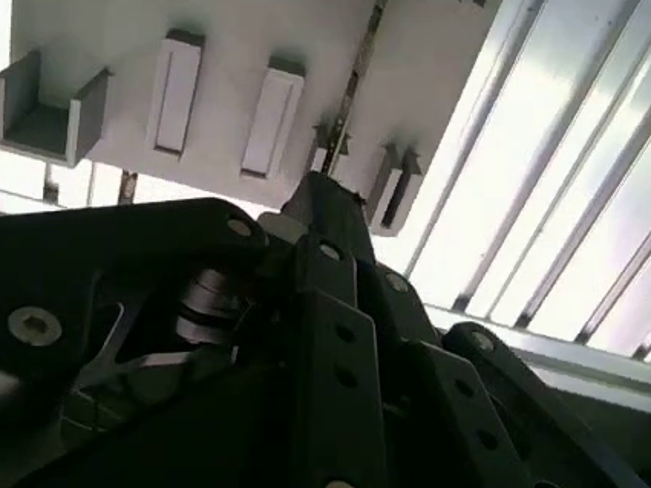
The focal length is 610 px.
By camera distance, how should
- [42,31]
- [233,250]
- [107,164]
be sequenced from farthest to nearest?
[107,164], [42,31], [233,250]

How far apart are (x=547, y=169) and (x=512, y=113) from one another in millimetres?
37

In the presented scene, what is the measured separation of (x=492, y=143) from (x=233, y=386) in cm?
25.4

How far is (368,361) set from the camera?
93mm

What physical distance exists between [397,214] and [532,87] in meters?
0.088

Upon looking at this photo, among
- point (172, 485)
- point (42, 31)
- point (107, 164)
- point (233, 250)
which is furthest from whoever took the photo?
point (107, 164)

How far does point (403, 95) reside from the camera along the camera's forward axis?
0.286 meters

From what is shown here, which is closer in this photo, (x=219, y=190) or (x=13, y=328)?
(x=13, y=328)

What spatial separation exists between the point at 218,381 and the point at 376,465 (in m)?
0.025

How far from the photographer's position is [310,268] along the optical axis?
113mm

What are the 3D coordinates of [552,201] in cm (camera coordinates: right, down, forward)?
(11.9, -2.3, 32.7)

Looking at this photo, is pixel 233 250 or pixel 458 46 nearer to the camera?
pixel 233 250

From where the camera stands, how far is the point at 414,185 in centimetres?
28.7

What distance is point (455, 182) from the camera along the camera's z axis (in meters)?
0.320

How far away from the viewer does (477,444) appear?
0.085 m

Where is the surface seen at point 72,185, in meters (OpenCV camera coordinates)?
(-0.135, -0.031, 0.316)

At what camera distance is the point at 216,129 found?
0.292 metres

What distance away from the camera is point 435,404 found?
92 mm

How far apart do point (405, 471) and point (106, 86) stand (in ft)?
0.807

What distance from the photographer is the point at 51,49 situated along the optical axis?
10.69 inches

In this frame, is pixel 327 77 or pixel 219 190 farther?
pixel 219 190

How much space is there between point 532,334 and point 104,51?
28.5cm

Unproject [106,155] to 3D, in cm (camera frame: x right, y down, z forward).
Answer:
(-11.0, -4.5, 29.9)
